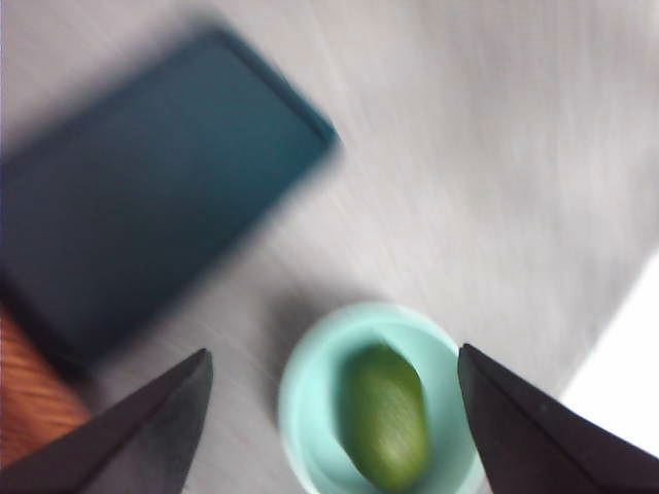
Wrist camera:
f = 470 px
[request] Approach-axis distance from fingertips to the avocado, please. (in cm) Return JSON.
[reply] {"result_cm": 11.3}
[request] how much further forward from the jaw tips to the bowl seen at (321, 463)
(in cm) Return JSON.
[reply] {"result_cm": 12.8}
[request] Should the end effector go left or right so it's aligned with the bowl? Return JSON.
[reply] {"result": "left"}
